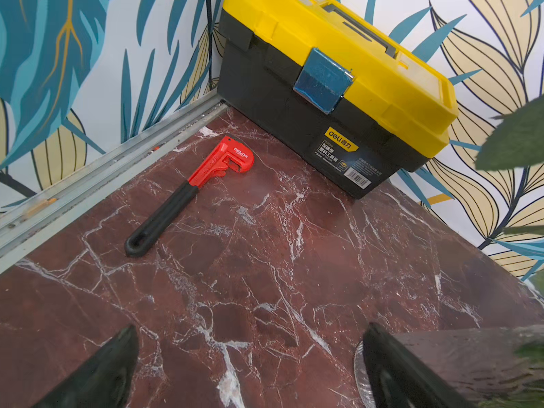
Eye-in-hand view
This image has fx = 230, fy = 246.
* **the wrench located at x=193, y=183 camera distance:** 302 mm
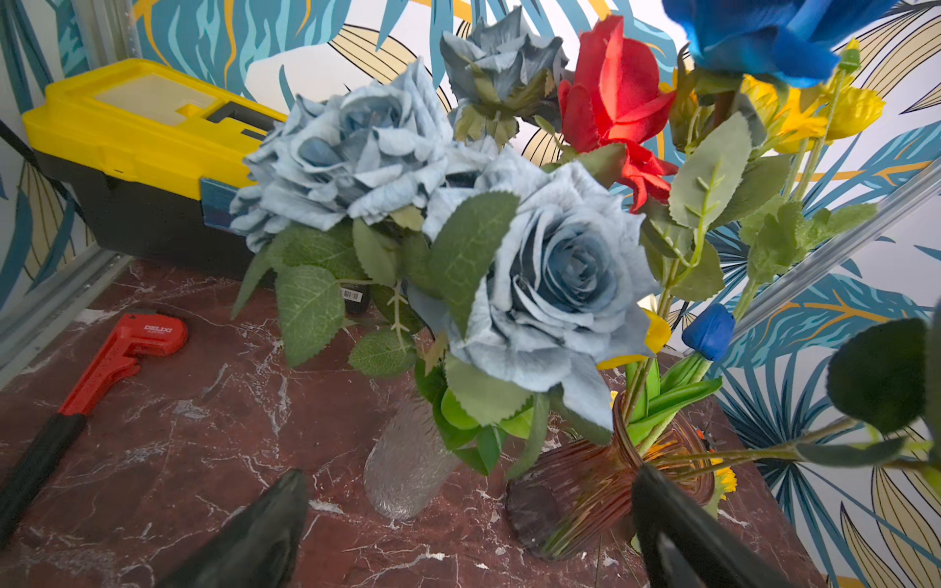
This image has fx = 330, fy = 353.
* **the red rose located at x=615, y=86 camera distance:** 150 mm
